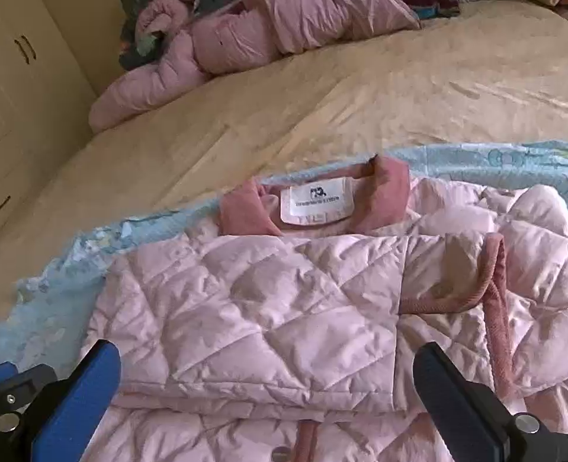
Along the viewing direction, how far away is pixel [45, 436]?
~59 millimetres
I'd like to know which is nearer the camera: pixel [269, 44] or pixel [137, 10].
pixel [269, 44]
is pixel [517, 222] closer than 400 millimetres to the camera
yes
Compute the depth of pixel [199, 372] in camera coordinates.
~249 millimetres
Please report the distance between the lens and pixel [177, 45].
~1241 millimetres
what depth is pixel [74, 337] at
~444 millimetres
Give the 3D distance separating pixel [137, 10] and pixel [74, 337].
~1505 millimetres
